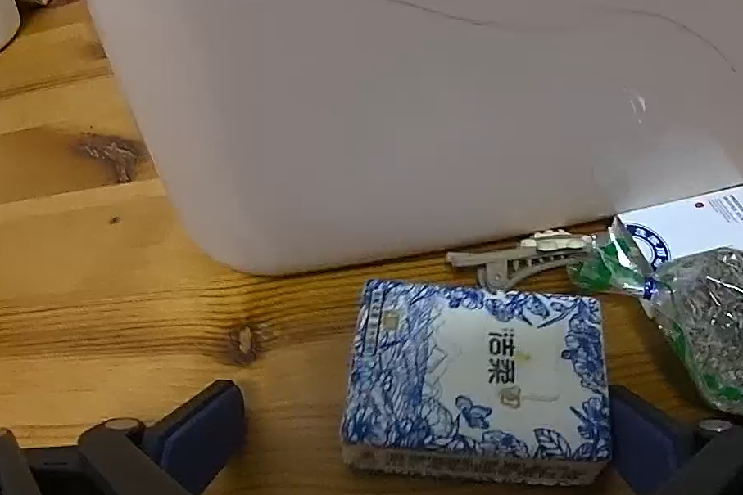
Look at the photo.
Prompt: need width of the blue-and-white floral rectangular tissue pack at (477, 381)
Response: 61 mm.

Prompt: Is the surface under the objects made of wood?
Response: Yes, the objects are resting on a wooden surface with visible grain and knots.

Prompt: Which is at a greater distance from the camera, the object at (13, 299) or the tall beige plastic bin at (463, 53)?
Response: The object at (13, 299).

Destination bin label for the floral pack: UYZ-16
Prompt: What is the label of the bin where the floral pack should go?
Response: Bin UYZ-16

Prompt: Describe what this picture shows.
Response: A blue-and-white floral pack sits between dark gripper fingers on a wooden surface, with a large pale container behind it and a hair clip and a clear bag of greyish contents to the right.

